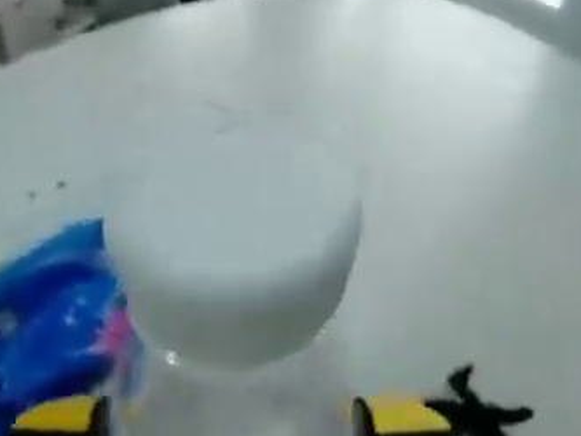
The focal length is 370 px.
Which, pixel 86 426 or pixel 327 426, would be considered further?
pixel 327 426

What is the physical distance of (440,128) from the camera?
0.449 metres

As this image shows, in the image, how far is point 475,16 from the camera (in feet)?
4.389

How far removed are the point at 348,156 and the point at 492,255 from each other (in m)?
0.173

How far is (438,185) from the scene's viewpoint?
35.6 centimetres

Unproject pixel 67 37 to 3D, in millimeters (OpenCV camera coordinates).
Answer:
(-1136, -1009, 1552)

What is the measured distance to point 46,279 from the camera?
6.77 inches

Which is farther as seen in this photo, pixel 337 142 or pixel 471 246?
pixel 337 142

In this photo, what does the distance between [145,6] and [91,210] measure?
188.5cm

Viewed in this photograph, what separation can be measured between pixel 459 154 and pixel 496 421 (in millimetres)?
312

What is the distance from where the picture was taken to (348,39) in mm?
697

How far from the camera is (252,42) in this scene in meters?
0.636

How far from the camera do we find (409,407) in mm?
93

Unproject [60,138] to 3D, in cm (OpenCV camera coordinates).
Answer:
(-26.9, -10.1, 37.3)

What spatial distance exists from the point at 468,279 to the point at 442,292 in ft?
0.103

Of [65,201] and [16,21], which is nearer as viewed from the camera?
[65,201]

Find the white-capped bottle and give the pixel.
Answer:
(232, 295)

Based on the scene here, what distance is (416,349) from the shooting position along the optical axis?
225 millimetres
